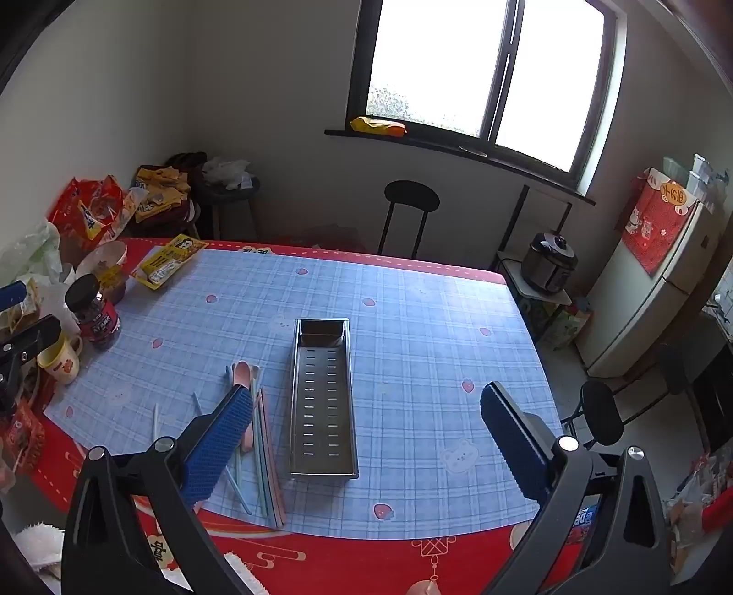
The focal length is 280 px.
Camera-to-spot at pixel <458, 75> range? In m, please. 0.983
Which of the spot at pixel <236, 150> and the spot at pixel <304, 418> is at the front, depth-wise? spot at pixel <304, 418>
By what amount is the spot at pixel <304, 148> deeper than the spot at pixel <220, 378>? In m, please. 0.730
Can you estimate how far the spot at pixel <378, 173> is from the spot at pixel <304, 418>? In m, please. 1.175
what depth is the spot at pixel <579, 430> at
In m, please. 1.138
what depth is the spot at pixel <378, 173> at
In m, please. 1.250
